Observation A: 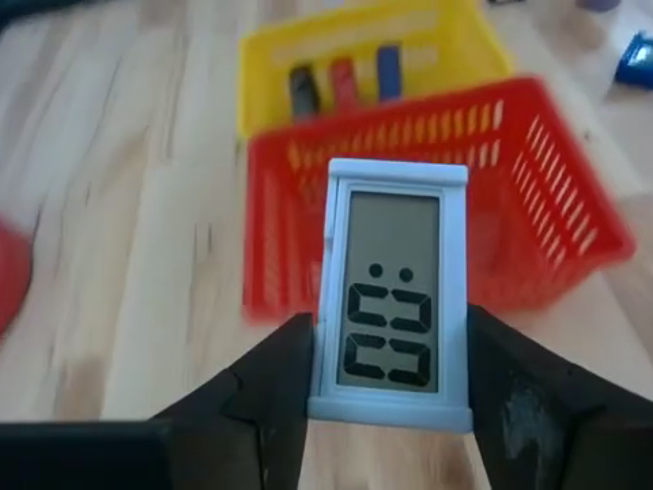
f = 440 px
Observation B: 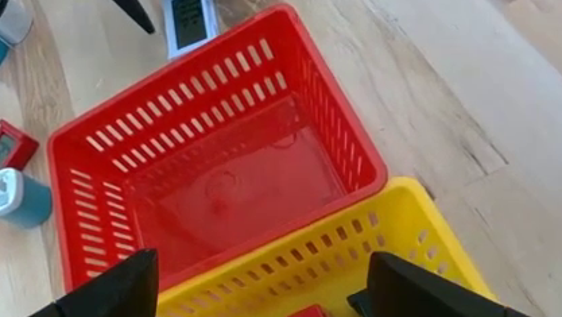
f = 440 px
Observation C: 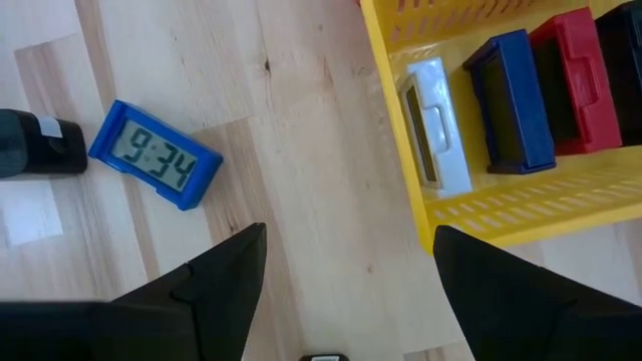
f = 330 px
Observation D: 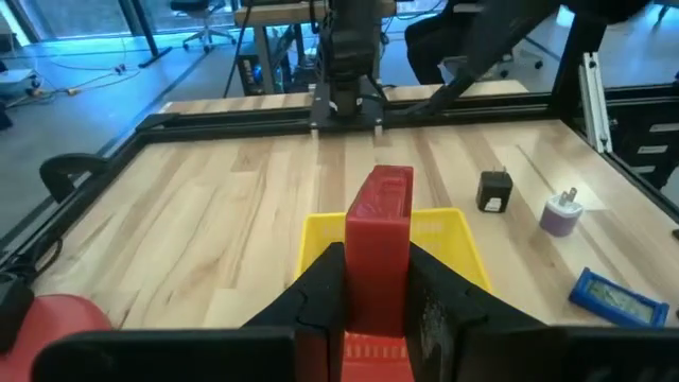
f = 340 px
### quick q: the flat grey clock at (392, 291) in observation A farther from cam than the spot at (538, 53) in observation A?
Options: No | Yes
No

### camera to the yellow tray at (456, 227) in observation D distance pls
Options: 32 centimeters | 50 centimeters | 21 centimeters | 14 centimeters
32 centimeters

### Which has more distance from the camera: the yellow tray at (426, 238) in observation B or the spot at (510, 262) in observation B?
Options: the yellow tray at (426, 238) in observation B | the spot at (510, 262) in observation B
the spot at (510, 262) in observation B

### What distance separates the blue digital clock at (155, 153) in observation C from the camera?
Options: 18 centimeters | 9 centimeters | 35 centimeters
18 centimeters

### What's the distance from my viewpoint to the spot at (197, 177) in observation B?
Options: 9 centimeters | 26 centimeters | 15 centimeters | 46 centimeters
26 centimeters

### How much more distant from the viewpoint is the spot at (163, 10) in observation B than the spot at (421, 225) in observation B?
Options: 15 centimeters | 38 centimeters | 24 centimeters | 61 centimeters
15 centimeters

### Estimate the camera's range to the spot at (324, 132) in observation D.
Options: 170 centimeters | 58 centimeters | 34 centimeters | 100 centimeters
58 centimeters

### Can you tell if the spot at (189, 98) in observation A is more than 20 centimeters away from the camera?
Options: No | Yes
Yes

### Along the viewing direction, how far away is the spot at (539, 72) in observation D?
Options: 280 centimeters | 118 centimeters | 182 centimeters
280 centimeters

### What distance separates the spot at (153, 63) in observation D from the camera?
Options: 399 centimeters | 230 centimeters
399 centimeters

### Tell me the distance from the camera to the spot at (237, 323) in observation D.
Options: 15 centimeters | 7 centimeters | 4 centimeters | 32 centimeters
32 centimeters

